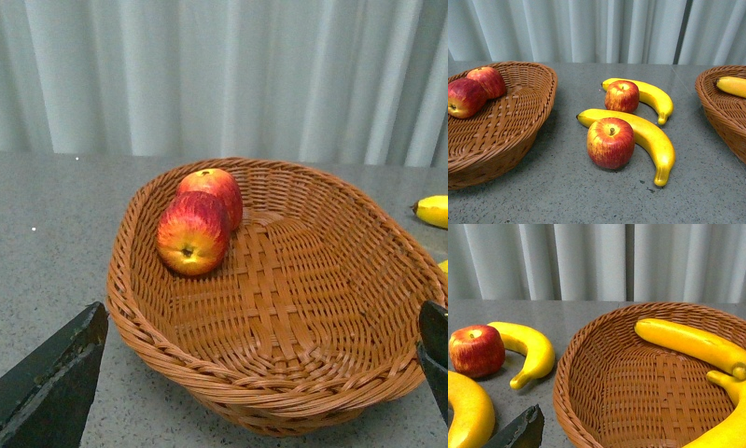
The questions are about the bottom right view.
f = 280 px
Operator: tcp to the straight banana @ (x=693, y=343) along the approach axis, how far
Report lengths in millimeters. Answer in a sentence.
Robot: Depth-wise, along the approach, the straight banana @ (x=693, y=343) lies in front of the fingers by 260 mm.
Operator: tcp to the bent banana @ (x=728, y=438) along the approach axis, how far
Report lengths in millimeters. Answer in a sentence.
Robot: Depth-wise, along the approach, the bent banana @ (x=728, y=438) lies in front of the fingers by 86 mm.
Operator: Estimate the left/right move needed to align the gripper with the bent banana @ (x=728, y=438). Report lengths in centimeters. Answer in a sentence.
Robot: I need to move sideways to line up with the bent banana @ (x=728, y=438), and the move is 7.8 cm right.
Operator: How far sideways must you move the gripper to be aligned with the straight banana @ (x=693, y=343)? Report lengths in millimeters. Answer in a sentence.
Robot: The left/right gap between the gripper fingers and the straight banana @ (x=693, y=343) measures 87 mm right.
